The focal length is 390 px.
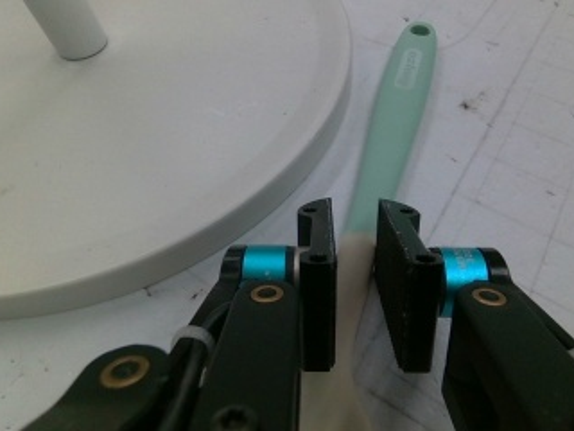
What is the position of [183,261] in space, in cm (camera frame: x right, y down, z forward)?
(-2.9, 1.3, 11.2)

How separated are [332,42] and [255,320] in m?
0.12

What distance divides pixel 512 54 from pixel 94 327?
179 mm

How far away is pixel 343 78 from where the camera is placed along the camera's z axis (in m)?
0.14

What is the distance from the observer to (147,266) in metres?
0.11

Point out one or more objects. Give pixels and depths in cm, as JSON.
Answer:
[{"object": "mint-green spatula", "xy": [391, 126], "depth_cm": 13.2}]

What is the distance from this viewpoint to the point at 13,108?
0.14m

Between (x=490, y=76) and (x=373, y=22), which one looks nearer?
(x=490, y=76)

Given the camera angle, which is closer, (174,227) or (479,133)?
(174,227)

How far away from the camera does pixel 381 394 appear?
9.1cm

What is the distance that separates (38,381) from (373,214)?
0.09 m

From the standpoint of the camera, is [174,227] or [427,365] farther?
[174,227]

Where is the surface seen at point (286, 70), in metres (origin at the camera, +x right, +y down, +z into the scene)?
(0.000, -0.052, 0.141)

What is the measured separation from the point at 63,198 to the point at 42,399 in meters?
0.05

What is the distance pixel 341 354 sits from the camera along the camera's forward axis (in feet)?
0.31

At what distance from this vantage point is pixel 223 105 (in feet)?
0.44

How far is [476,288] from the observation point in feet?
0.21

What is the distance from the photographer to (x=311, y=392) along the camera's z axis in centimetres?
8.2
